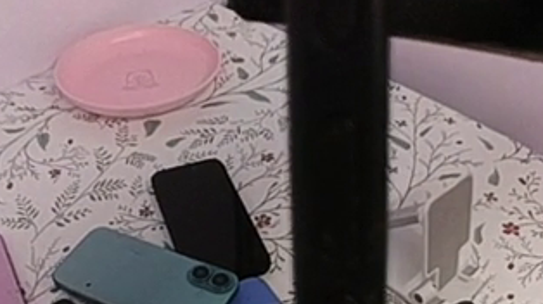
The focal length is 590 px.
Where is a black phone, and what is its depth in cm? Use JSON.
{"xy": [203, 209], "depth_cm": 50.9}
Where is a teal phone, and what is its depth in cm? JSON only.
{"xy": [172, 292], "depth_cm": 43.0}
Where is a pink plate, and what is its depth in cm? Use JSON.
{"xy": [127, 71], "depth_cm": 66.1}
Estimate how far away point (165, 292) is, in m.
0.43
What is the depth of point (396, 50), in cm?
74.8
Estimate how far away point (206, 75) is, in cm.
66.2
